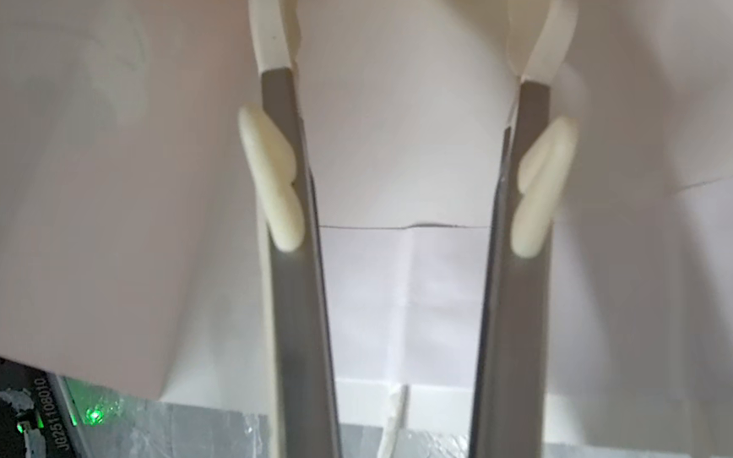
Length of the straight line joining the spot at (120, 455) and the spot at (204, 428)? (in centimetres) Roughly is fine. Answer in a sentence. The distance separating the spot at (120, 455) and the spot at (204, 428) is roughly 6 cm.
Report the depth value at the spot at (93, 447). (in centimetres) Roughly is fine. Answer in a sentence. From the lens, the spot at (93, 447) is about 32 cm away.
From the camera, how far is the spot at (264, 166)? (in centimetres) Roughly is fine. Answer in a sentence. The photo places the spot at (264, 166) at a depth of 10 cm.
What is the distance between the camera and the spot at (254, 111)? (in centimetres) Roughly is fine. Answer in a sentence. From the viewpoint of this photo, the spot at (254, 111) is 10 cm away.
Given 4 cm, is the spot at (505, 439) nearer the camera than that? nope
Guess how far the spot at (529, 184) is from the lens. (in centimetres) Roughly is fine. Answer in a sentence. Looking through the camera, the spot at (529, 184) is about 9 cm away.
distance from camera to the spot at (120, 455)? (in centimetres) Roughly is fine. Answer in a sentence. The z-distance from the camera to the spot at (120, 455) is 30 cm.
